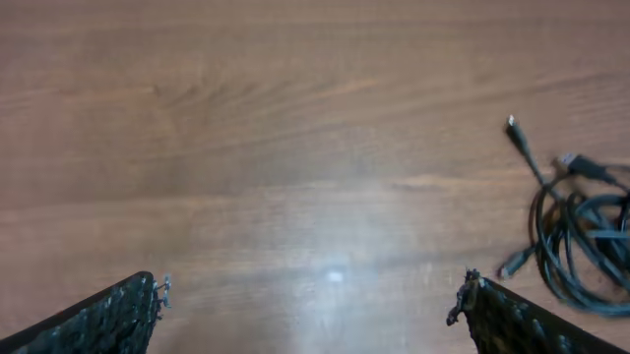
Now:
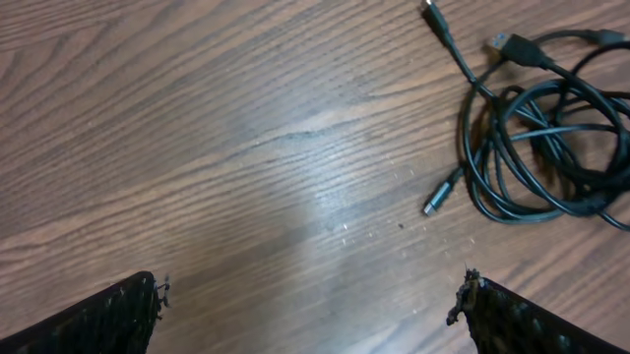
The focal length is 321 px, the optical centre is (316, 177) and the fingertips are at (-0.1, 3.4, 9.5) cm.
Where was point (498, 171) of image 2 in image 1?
[569, 259]
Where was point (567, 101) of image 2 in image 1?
[629, 214]
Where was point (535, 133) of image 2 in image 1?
[602, 235]
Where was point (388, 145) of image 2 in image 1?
[471, 215]
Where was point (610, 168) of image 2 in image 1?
out of view
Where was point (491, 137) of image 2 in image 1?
[562, 226]
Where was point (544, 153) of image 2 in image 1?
[611, 255]
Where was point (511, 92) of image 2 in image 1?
[577, 198]
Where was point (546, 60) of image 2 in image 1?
[609, 176]
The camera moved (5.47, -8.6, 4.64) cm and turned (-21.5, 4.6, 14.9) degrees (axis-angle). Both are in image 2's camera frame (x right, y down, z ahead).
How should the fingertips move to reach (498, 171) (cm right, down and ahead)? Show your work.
Match in image 1: (569, 259)
Lens distortion: small
Corrected for the turn = (569, 259) rotated by (21.5, -4.6, -14.9) degrees = (529, 75)
Disparity in y = 75 - 171 = -96 px
Pixels from centre = 75 - 177 = -102 px
Depth = (focal length * move down - pixels from centre * move ahead) / disparity = (321 * (-8.6) - (-102) * 4.64) / (-96) = (-2760.6 - (-473.28)) / (-96) = -2287.32 / (-96) = 23.8 cm
Right of the camera ≈ 13.6 cm
Down from the camera ≈ -0.5 cm
From the fingertips = (right, down, depth) - fingertips = (13.6, -0.5, 23.8) - (-0.1, 3.4, 9.5) = (13.7, -3.9, 14.3) cm
If I closed now, would that point be between the fingertips? no
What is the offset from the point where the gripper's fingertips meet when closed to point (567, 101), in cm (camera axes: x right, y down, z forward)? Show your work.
Match in image 1: (629, 214)
Lens distortion: small
Corrected for the turn = (629, 214) rotated by (21.5, -4.6, -14.9) degrees = (586, 14)
Disparity in y = 14 - 101 = -87 px
Pixels from centre = 14 - 177 = -163 px
Depth = (focal length * move down - pixels from centre * move ahead) / disparity = (321 * (-8.6) - (-163) * 4.64) / (-87) = (-2760.6 - (-756.32)) / (-87) = -2004.28 / (-87) = 23.0 cm
Right of the camera ≈ 18.3 cm
Down from the camera ≈ -5.5 cm
From the fingertips = (right, down, depth) - fingertips = (18.3, -5.5, 23.0) - (-0.1, 3.4, 9.5) = (18.4, -8.9, 13.5) cm
If I closed now, would that point be between the fingertips? no
